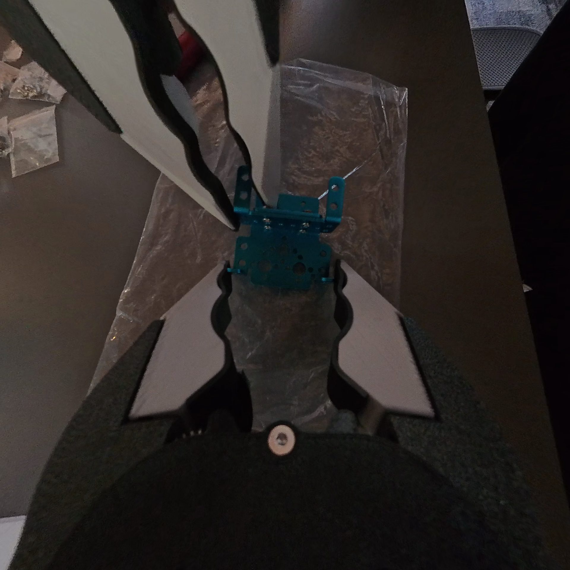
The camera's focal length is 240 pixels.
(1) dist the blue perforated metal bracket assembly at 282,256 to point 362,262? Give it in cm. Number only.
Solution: 5.3
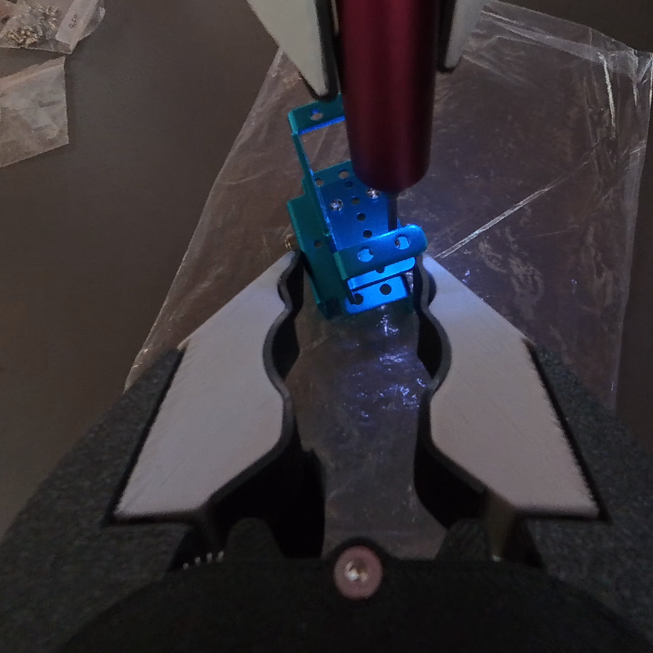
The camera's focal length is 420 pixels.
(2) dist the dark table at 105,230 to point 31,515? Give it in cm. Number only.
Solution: 15.8
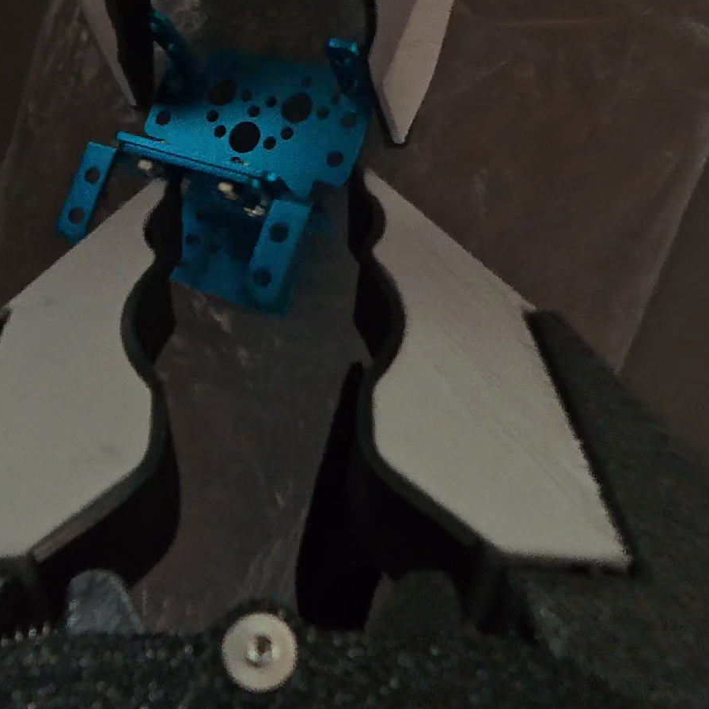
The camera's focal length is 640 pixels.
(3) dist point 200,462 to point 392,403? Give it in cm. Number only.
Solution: 10.9
